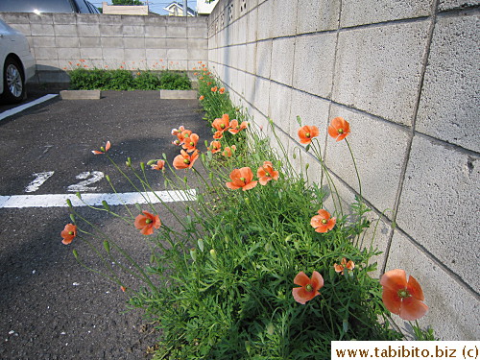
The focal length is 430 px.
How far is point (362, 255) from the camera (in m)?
1.025
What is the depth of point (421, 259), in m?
0.914
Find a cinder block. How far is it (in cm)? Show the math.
Pixel: (369, 156)
Edges: (342, 107), (393, 207)
Size in pixels = sqrt((393 - 342)^2 + (207 - 107)^2) = 112 px
True size: about 27.0 cm
Distance from the camera = focal length * true size / size in pixels = 430 * 27.0 / 112 = 103.7 cm
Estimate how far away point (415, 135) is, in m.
0.919
